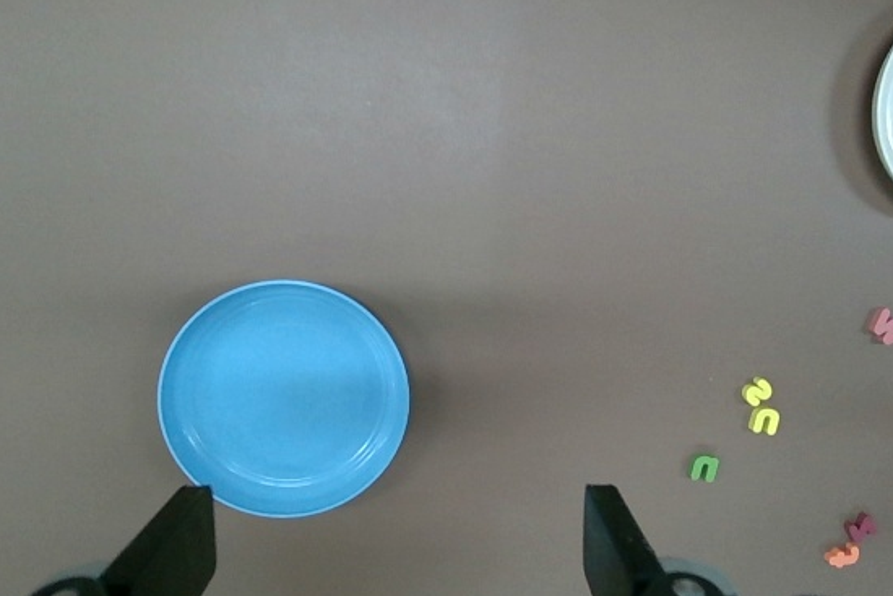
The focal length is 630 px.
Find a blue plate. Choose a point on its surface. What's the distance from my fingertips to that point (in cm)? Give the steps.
Where the fingertips would meet: at (400, 498), depth ≈ 16.4 cm
Blue plate: at (284, 392), depth ≈ 52.4 cm
Forward = object depth − fingertip depth = 52.4 − 16.4 = 36.0 cm
Right of the fingertips ≈ -11.9 cm
Down from the fingertips ≈ 4.7 cm
Straight-line distance = √(forward² + right² + down²) = √(36.0² + (-11.9)² + 4.7²) = 38.2 cm
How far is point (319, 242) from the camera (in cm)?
51.5
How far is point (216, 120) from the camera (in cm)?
49.4
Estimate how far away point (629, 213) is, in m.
0.54
